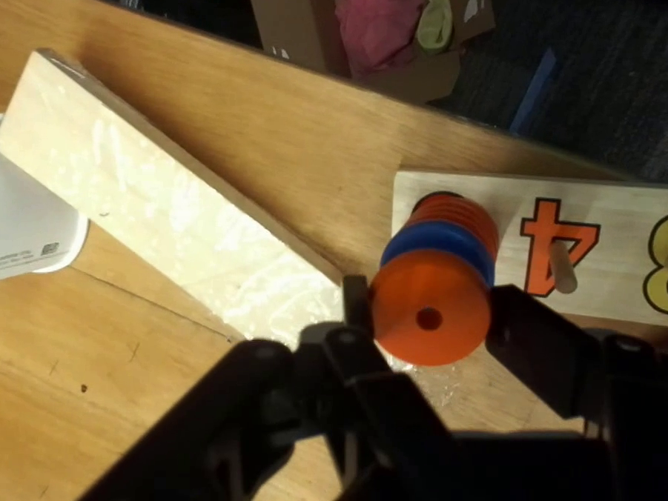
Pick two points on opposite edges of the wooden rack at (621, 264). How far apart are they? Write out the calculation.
True span ≈ 5.4 cm
Edge pixels: (592, 316), (603, 183)
Apparent span = √((603 - 592)² + (316 - 183)²) = 133 px
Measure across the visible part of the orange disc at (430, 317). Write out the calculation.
True span ≈ 3.5 cm
Edge pixels: (425, 249), (435, 365)
Apparent span = √((435 - 425)² + (365 - 249)²) = 116 px
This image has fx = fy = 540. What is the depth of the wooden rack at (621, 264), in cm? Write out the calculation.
Distance from the camera = focal length × true span / apparent span = 540 × 5.4 / 133 = 21.9 cm
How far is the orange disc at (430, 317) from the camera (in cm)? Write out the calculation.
Distance from the camera = focal length × true span / apparent span = 540 × 3.5 / 116 = 16.3 cm
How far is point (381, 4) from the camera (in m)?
0.986
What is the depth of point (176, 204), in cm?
24.2
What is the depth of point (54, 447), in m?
0.354
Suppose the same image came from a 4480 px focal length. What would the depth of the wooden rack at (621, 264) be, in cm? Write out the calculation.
Distance from the camera = focal length × true span / apparent span = 4480 × 5.4 / 133 = 181.9 cm
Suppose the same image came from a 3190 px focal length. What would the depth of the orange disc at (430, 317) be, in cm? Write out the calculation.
Distance from the camera = focal length × true span / apparent span = 3190 × 3.5 / 116 = 96.2 cm
